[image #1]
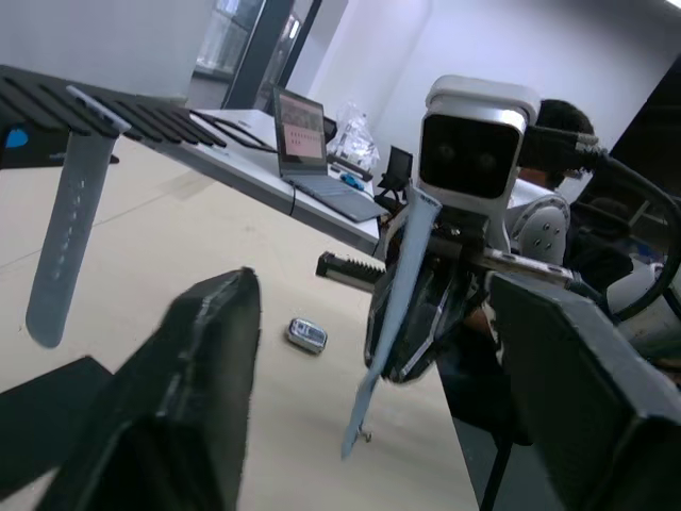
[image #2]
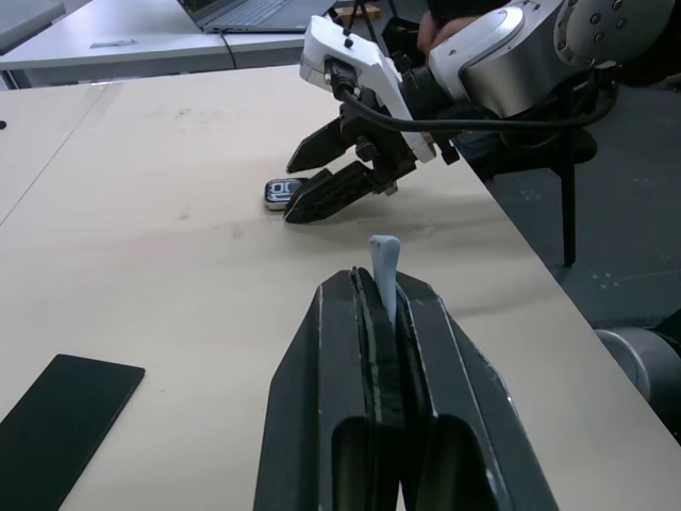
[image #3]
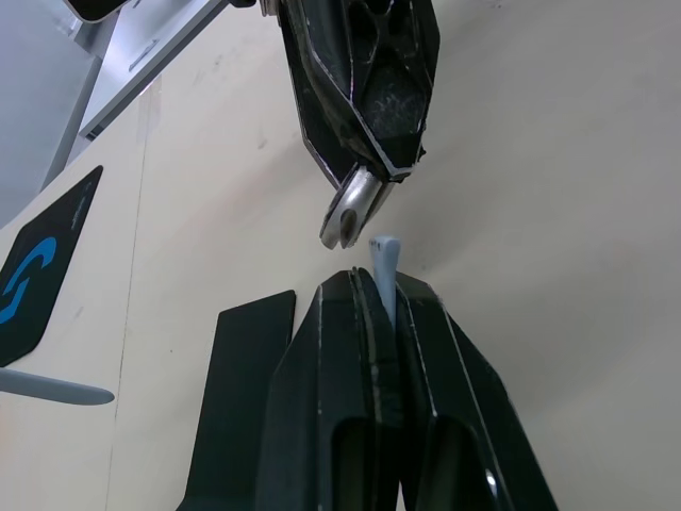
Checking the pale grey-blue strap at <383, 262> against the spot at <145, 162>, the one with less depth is the pale grey-blue strap at <383, 262>.
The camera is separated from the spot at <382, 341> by 7 cm.
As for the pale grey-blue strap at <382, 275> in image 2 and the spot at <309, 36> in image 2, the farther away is the spot at <309, 36> in image 2.
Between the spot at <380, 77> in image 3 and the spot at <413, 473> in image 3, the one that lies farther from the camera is the spot at <380, 77> in image 3.
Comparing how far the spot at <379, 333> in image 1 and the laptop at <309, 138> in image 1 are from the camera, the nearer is the spot at <379, 333> in image 1.
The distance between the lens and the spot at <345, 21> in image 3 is 8 cm.
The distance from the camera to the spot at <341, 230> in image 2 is 31 cm.
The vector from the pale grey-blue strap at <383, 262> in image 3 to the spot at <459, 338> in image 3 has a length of 2 cm.
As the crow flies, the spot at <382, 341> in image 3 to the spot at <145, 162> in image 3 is 46 cm.
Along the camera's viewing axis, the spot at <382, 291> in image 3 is 8 cm out.
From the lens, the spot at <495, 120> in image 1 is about 15 cm away.
